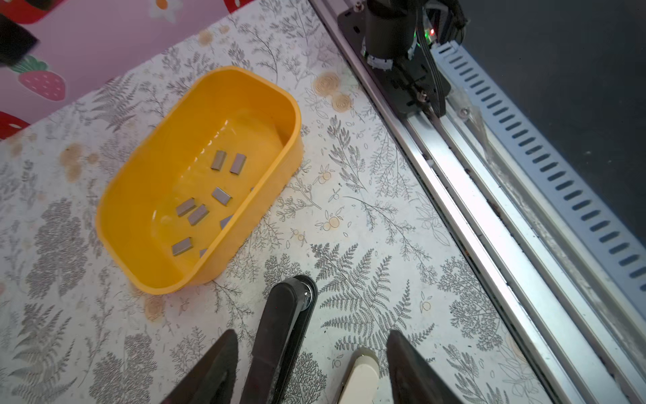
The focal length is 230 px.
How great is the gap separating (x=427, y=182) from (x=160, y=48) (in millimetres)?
581

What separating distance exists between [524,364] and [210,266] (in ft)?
1.019

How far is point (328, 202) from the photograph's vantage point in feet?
0.912

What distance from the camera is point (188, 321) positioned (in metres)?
0.270

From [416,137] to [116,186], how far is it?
367mm

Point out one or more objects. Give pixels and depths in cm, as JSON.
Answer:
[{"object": "stapler", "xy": [283, 325], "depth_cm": 18.8}]

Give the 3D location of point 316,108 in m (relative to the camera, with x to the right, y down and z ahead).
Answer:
(0.003, -0.136, 0.320)

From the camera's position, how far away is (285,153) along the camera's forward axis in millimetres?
233

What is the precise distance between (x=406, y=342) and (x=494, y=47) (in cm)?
37.6

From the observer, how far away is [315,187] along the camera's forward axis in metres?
0.287

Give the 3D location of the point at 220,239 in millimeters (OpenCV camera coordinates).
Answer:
(-90, 25, 218)

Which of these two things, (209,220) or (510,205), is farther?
(209,220)

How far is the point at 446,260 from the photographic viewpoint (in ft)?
0.776

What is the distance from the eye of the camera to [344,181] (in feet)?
0.924

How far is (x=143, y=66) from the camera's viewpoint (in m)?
0.421

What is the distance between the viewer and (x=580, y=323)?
0.202 metres

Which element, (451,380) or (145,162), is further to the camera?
(145,162)

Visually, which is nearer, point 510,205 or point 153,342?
point 510,205
